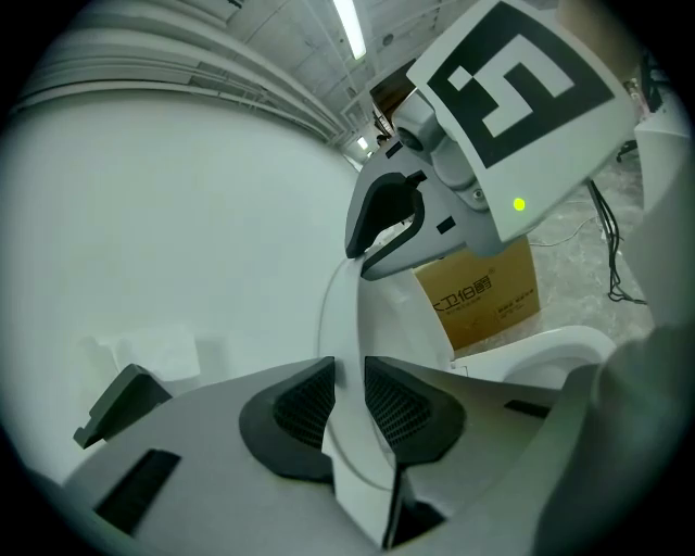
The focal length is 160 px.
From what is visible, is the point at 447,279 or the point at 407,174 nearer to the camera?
the point at 407,174

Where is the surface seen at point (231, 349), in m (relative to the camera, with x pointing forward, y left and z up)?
(0.308, 0.265, -0.162)

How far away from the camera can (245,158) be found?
26.40 inches

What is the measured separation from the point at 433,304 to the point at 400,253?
76.0 centimetres

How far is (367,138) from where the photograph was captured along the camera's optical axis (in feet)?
12.063

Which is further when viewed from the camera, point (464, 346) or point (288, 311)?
point (464, 346)

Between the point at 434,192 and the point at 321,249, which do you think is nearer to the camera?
the point at 434,192

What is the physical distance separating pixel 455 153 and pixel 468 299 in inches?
33.03

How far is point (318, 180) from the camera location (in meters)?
1.242

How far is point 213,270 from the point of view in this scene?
1.168 ft

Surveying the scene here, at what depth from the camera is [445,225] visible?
89 millimetres

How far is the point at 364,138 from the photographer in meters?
3.688

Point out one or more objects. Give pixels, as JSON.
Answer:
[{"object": "lid", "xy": [369, 327]}]

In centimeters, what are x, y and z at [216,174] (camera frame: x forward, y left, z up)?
(48.6, 52.9, 41.3)

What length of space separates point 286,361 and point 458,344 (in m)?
0.976

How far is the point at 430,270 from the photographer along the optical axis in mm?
681

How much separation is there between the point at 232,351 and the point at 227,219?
16.10 inches

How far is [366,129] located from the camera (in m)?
3.398
